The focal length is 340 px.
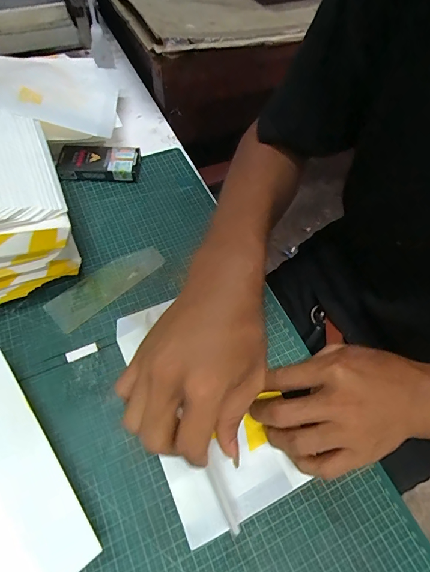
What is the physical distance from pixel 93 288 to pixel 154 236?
9.0 cm

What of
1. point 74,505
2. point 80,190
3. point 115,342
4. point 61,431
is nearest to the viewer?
point 74,505

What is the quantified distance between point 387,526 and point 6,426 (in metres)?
0.295

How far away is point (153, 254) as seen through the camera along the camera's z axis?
370 millimetres

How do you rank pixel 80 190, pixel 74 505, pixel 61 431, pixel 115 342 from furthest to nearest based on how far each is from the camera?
pixel 80 190, pixel 115 342, pixel 61 431, pixel 74 505

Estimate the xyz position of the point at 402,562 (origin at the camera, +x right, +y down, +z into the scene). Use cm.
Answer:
(13.4, 19.9, 24.1)

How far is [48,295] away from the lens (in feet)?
1.101

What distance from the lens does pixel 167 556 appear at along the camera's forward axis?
0.237 m

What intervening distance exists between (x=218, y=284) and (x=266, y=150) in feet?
0.563

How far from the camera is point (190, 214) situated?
0.402m

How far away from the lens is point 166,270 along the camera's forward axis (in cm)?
36.1

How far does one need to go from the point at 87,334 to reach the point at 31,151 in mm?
239

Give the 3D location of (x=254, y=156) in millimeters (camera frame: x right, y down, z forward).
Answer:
(39, -129, 334)

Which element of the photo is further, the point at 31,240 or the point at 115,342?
the point at 115,342

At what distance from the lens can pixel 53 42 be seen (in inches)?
21.00

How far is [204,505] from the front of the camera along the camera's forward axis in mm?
247

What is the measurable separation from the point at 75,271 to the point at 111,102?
0.271 m

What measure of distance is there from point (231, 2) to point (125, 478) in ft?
2.335

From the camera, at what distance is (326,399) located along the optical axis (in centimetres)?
24.0

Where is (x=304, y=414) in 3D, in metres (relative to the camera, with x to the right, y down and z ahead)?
(0.063, 0.091, 0.238)

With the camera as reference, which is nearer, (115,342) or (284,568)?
(284,568)

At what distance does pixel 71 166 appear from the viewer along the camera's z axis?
16.37 inches

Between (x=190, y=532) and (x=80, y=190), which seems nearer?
(x=190, y=532)
